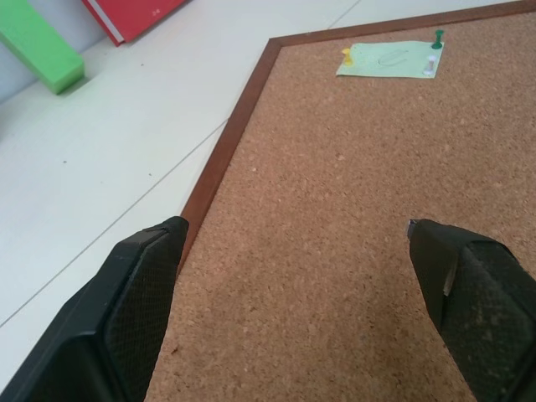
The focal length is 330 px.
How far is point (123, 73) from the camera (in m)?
0.44
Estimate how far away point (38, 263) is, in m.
0.25
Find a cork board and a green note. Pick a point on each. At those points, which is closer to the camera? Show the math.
Cork board: pixel (298, 303), depth ≈ 16.0 cm
Green note: pixel (394, 59), depth ≈ 26.5 cm
Compare the depths: 16.0 < 26.5
Closer to the camera: cork board
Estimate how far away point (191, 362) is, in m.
0.16
